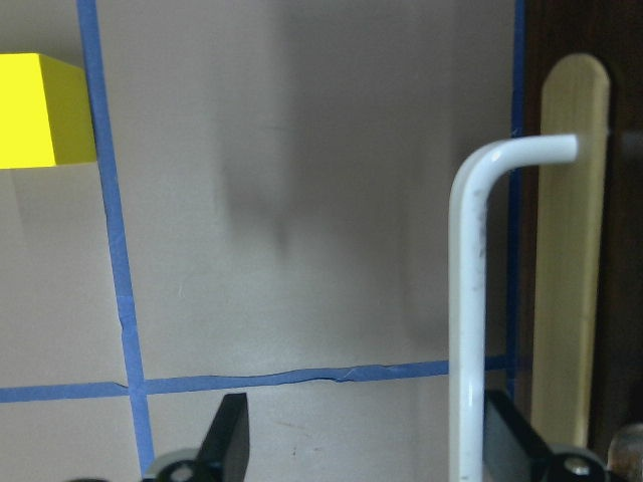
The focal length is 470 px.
### Where along the depth axis is the surface at [505, 82], counting from the camera? (Unit: millimetres)
273

### what's the gap in depth from the surface at [458, 294] to the surface at [540, 374]
(Unit: millimetres)
32

### In three-dimensional space, how far apart are the surface at [458, 294] and the surface at [431, 321]? (Unit: millimetres)
142

### Is the gap between the camera and the surface at [407, 260] smaller than 120 millimeters? Write 1 for yes and 0 for no.
0

### Please tell me the depth of the surface at [433, 168] as seen from the camera. (Unit: millimetres)
279

### Distance of the surface at [507, 103] from the lens? (Unit: millimetres)
275

